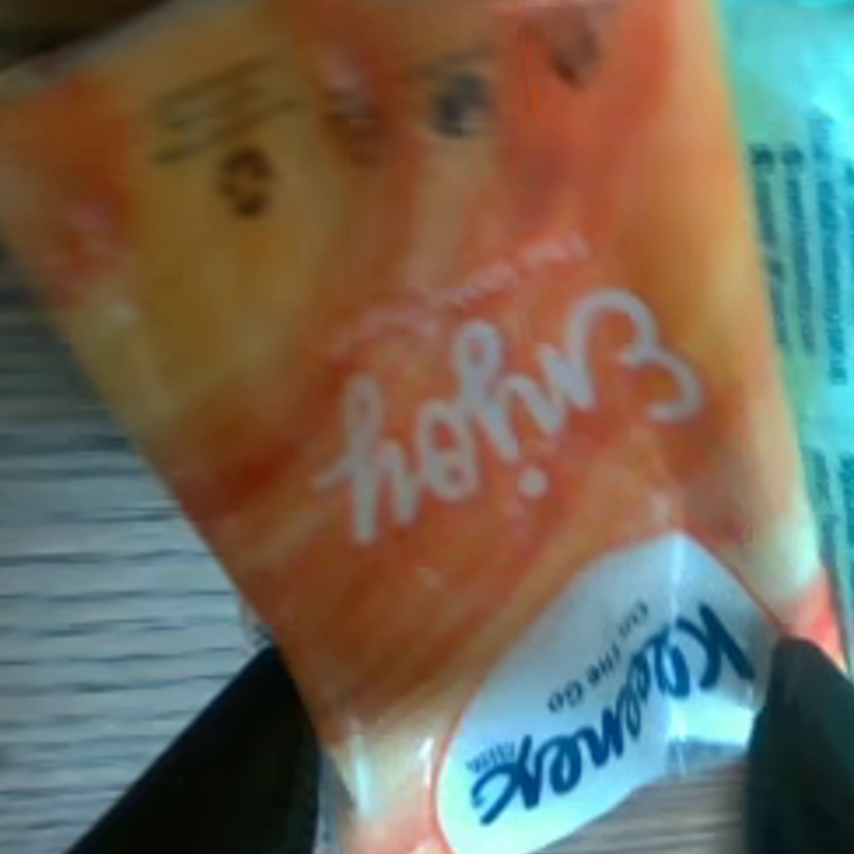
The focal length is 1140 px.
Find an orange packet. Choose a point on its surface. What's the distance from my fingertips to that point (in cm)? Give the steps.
Where the fingertips would meet: pixel (510, 707), depth ≈ 9.5 cm
Orange packet: pixel (365, 194), depth ≈ 7.3 cm
Ahead = object depth − fingertip depth = 7.3 − 9.5 = -2.2 cm
Right of the fingertips ≈ -0.9 cm
Down from the fingertips ≈ -4.1 cm
Straight-line distance = √(ahead² + right² + down²) = √((-2.2)² + (-0.9)² + (-4.1)²) = 4.7 cm
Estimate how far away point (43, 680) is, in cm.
11.5
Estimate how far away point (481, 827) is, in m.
0.089
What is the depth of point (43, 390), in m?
0.104
